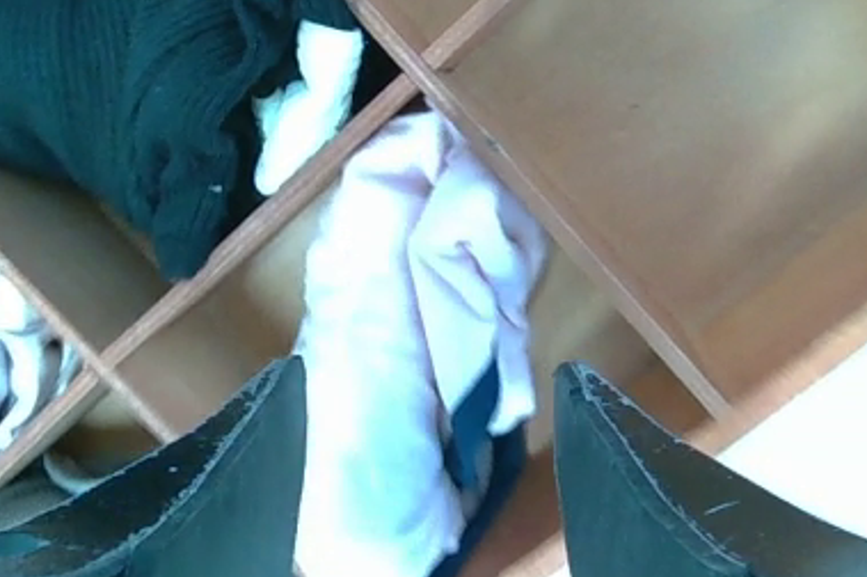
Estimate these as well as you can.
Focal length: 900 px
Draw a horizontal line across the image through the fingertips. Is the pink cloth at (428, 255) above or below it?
The pink cloth at (428, 255) appears above the fingertips in the image.
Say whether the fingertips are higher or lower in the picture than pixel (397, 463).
The fingertips are higher in the picture.
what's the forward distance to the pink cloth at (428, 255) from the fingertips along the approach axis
Roughly 2.5 centimeters ahead of the tips.
